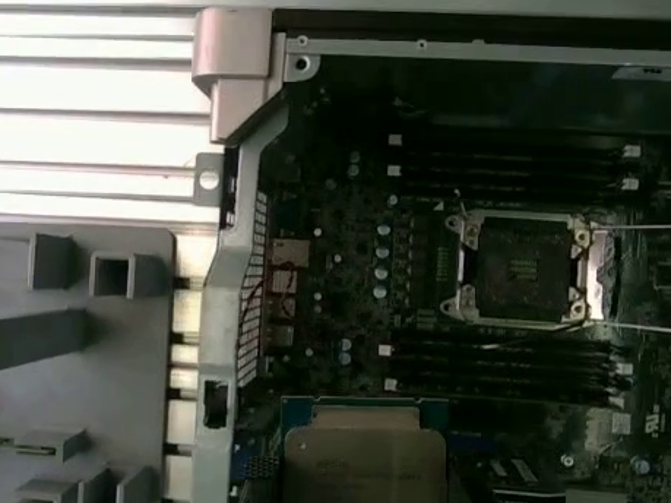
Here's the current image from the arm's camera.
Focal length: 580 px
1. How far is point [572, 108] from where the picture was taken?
Roughly 323 mm.
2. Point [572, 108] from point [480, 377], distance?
Roughly 175 mm.
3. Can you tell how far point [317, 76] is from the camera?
Roughly 252 mm.
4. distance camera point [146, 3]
Roughly 429 mm.
